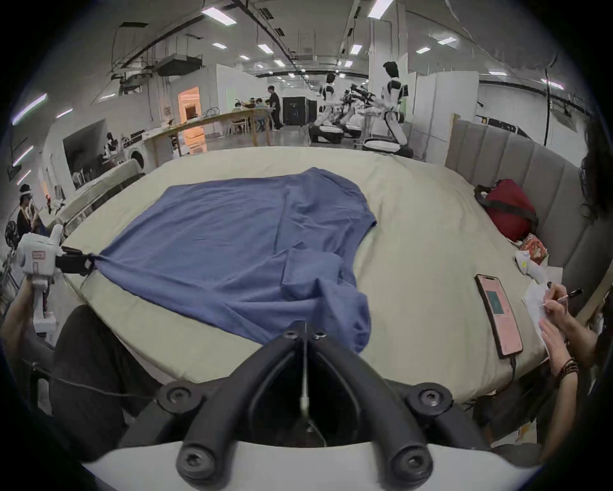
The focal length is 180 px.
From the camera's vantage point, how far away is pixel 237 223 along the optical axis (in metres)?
0.347

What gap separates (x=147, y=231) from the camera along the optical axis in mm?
329

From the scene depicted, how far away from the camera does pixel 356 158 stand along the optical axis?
786mm

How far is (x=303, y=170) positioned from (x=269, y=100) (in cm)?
685.1

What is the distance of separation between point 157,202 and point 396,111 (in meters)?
2.596

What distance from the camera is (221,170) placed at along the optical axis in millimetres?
667

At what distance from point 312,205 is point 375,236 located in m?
0.146

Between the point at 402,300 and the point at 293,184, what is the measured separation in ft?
1.226

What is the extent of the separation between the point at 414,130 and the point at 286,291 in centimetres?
398.2

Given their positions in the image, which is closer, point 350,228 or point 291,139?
point 350,228

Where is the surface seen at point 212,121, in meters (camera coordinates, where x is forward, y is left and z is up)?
(1.485, 1.021, 1.341)

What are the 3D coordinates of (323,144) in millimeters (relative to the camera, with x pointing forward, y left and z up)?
(3291, -337, 2050)

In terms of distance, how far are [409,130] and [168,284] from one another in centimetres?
430.2

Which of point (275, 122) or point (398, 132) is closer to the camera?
point (398, 132)

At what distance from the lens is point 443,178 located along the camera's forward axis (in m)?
0.649

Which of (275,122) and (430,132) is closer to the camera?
(430,132)

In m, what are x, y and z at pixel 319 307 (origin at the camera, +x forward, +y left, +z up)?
(0.211, -0.016, -0.074)

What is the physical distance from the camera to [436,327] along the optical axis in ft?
0.610

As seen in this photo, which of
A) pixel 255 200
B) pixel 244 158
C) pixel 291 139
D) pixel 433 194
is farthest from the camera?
pixel 291 139

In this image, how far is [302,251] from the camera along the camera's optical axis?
0.285 meters

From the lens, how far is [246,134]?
17.466ft

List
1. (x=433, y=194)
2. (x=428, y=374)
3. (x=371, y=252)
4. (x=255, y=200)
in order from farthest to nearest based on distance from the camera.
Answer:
1. (x=433, y=194)
2. (x=255, y=200)
3. (x=371, y=252)
4. (x=428, y=374)

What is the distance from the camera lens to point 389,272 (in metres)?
0.259
